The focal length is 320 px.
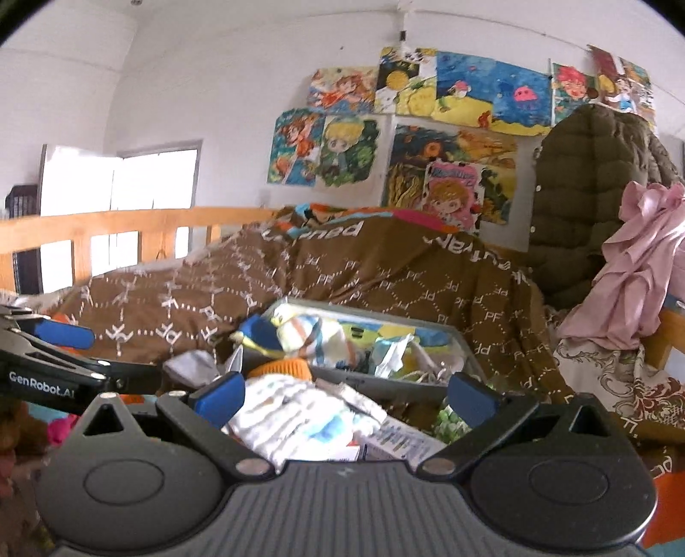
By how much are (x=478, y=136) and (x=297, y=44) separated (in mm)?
1000

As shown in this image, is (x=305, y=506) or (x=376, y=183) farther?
(x=376, y=183)

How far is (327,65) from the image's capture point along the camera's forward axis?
1198 mm

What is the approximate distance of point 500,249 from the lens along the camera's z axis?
1.128 metres

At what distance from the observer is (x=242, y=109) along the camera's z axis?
53.95 inches

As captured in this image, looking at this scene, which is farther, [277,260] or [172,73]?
[172,73]

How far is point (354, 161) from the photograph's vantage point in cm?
126.9

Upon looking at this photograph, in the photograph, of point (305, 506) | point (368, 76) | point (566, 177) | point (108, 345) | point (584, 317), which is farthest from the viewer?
point (368, 76)

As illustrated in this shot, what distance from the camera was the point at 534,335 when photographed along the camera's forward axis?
584mm

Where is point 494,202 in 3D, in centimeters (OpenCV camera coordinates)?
(59.2, -38.4, 113.3)

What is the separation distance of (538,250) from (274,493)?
1.005 m

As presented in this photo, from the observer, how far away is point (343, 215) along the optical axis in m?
1.003

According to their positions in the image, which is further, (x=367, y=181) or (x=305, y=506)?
(x=367, y=181)

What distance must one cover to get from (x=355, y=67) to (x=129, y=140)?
167.8 centimetres

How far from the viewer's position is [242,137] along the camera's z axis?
55.29 inches

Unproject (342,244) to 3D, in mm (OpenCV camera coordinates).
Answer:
(-11, -143, 836)

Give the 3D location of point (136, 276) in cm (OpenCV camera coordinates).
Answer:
(-38.2, -3.9, 48.8)

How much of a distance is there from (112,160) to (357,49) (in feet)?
5.879

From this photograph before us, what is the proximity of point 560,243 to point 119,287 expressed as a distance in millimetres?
1055

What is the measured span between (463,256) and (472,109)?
750 millimetres

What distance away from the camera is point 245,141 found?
4.605 ft

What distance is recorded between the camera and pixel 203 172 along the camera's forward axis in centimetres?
151.5

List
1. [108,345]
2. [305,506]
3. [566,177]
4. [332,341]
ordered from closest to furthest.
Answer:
1. [305,506]
2. [108,345]
3. [332,341]
4. [566,177]
